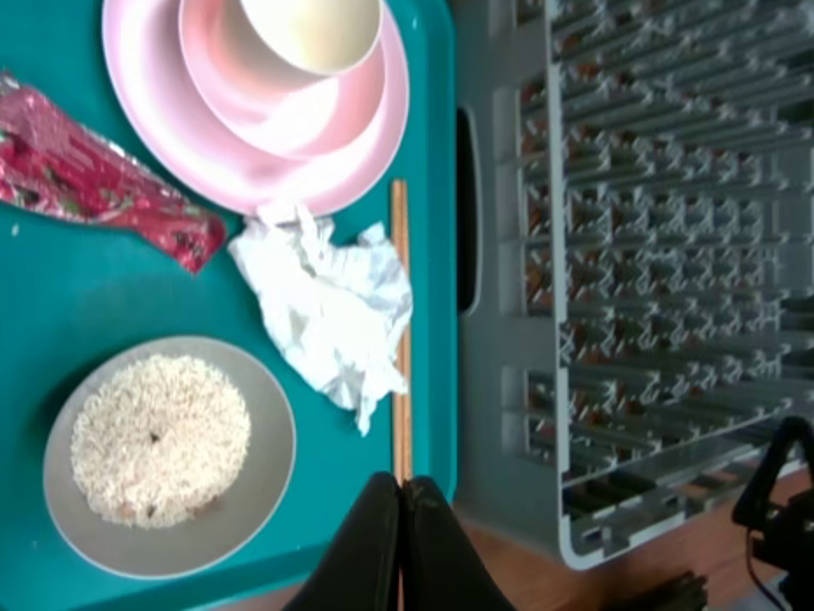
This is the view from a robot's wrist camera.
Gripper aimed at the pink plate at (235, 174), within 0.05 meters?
no

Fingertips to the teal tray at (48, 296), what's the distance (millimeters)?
roughly 269 millimeters

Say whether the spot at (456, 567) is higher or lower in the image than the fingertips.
lower

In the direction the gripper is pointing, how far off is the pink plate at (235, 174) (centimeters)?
roughly 25.7 centimeters

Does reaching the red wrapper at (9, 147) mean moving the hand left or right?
left

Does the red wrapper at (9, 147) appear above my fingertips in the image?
yes

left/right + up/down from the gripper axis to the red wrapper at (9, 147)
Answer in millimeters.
left 179 millimeters, then up 20 millimeters

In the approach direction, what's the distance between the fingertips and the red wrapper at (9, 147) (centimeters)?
roughly 19.0 centimeters

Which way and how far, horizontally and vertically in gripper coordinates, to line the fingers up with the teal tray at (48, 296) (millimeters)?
left 182 millimeters, then down 55 millimeters

